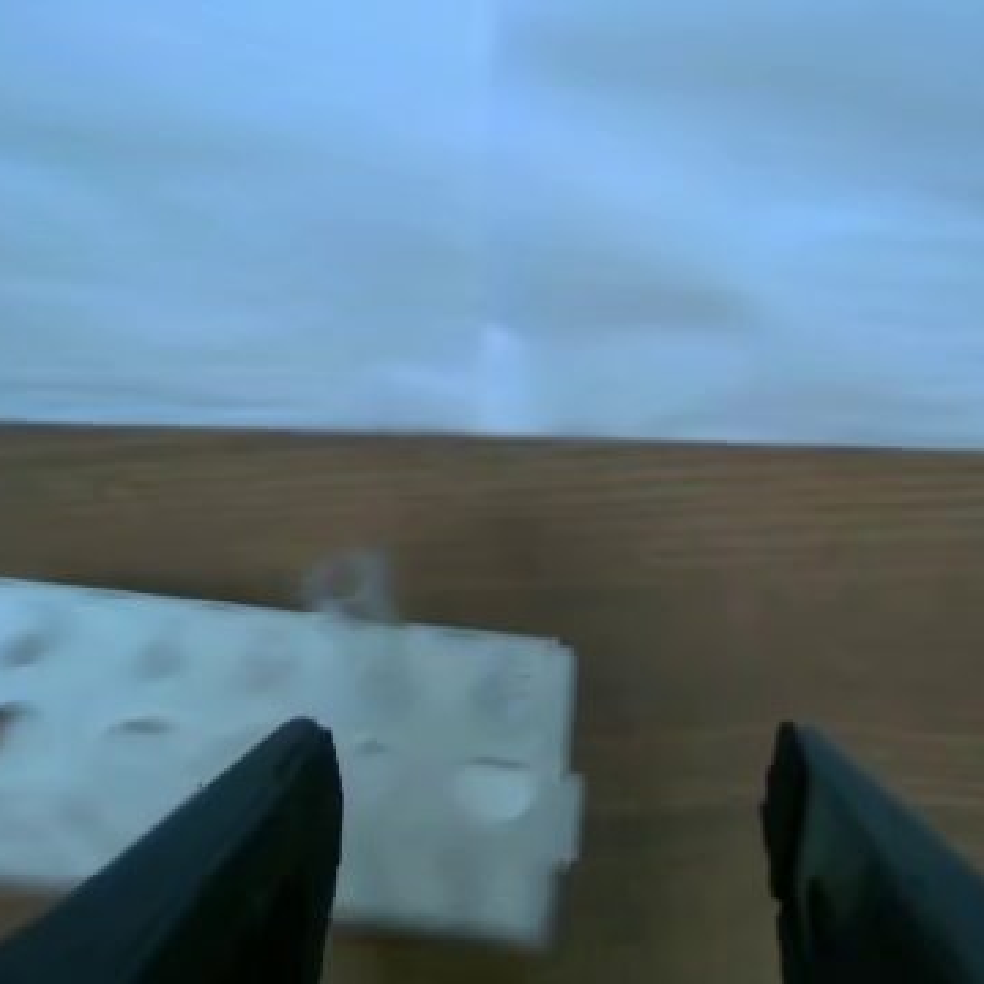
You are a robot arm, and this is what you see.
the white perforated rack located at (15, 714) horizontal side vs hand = Left
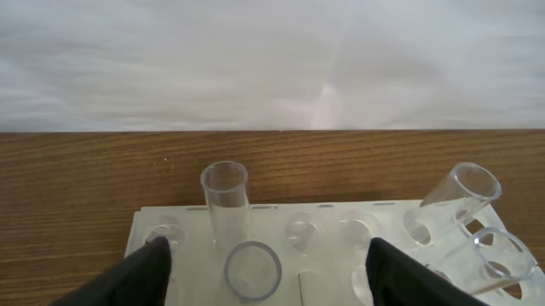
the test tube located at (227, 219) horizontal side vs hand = Left
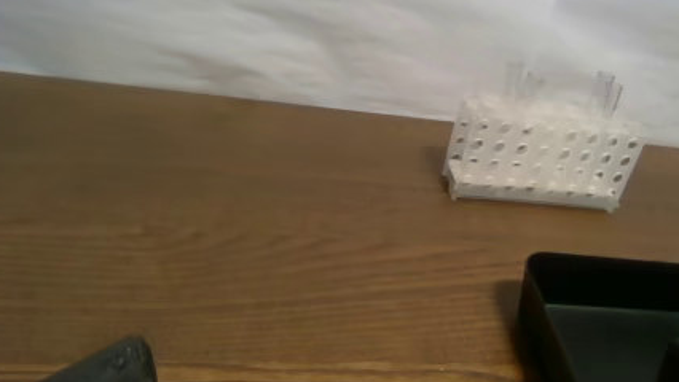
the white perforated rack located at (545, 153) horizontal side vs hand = Right
